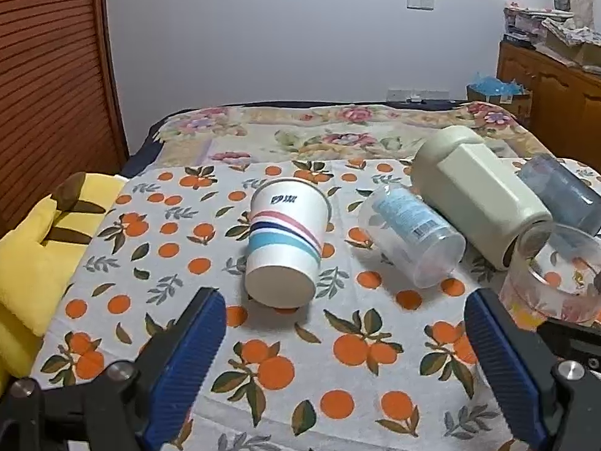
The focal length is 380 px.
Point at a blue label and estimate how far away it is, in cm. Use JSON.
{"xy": [409, 231], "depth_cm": 28.3}
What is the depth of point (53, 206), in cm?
45.1
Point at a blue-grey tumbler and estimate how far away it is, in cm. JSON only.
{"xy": [566, 191], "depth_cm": 33.9}
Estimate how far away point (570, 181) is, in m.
0.346
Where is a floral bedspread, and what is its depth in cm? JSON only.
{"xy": [351, 133], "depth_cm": 125.8}
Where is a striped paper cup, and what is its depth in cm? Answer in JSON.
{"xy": [287, 246], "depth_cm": 25.5}
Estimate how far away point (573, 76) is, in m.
1.586
